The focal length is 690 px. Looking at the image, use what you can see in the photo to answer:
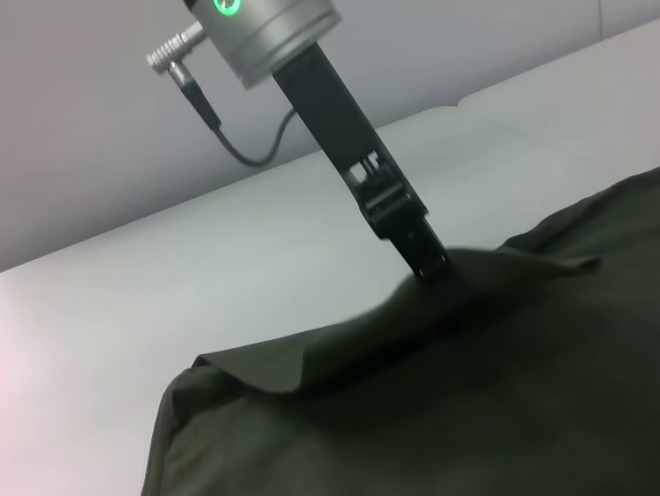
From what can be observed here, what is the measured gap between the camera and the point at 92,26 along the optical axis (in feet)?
2.264

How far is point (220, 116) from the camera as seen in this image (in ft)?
2.546

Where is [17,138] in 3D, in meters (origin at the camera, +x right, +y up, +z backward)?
(-0.321, 0.113, -0.717)

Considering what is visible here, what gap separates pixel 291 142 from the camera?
32.28 inches

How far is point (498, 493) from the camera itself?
0.342 metres

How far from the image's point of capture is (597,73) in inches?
30.96

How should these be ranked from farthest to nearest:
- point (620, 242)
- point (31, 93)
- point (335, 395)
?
1. point (31, 93)
2. point (620, 242)
3. point (335, 395)

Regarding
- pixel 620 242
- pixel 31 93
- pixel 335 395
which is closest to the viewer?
pixel 335 395

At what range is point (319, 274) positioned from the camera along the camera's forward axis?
1.870 feet

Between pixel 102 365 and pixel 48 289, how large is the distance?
0.173 metres

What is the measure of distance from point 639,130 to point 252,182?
39.6cm

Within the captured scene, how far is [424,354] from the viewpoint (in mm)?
439

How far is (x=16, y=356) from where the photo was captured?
57.6cm

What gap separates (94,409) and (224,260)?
18.8 cm

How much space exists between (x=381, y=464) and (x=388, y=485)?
15 millimetres

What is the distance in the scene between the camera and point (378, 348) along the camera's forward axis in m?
0.453

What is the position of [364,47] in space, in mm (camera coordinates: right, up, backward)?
(39, 230, -796)

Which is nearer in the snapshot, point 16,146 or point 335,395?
point 335,395

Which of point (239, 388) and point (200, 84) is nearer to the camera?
point (239, 388)

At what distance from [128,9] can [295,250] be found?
0.997ft

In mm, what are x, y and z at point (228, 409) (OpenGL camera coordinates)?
(-65, -104, -447)

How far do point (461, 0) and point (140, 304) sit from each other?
0.508 meters

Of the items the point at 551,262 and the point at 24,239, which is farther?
the point at 24,239
